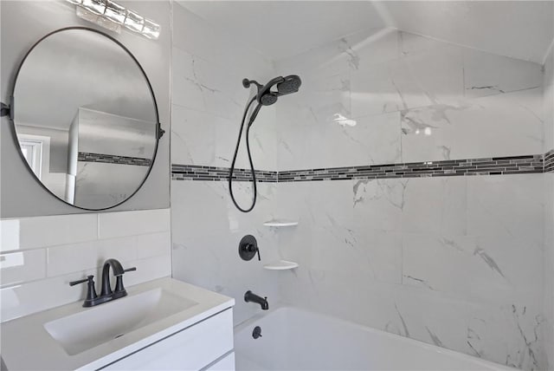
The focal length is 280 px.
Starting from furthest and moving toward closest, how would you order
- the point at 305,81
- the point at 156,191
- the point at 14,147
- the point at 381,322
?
the point at 305,81 > the point at 381,322 > the point at 156,191 > the point at 14,147

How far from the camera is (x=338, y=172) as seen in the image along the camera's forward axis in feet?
6.35

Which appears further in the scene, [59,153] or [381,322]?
[381,322]

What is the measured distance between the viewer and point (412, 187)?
165 cm

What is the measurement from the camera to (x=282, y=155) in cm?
221

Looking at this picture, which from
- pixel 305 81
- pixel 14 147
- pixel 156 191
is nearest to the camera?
pixel 14 147

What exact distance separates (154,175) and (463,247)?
1.65 meters

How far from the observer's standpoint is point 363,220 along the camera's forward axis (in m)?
1.82

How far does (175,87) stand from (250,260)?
3.93 feet

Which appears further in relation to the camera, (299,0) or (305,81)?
(305,81)

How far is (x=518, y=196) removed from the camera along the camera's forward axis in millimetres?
1382

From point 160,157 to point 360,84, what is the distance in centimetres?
131

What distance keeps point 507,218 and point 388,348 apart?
98 centimetres

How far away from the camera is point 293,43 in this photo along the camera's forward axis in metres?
2.00

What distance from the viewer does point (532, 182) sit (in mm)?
1353

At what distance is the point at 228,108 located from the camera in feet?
6.04

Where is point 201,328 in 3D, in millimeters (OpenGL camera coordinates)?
(-272, -511, -1020)

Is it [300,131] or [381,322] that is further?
[300,131]

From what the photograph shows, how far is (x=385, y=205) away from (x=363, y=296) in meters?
0.61

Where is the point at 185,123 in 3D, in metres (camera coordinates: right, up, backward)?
(-0.51, 0.34, -1.58)

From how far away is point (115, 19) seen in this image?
1.29m

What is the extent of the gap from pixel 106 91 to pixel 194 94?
1.56 feet

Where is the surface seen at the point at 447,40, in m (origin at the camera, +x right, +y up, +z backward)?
(0.92, 0.78, -1.53)
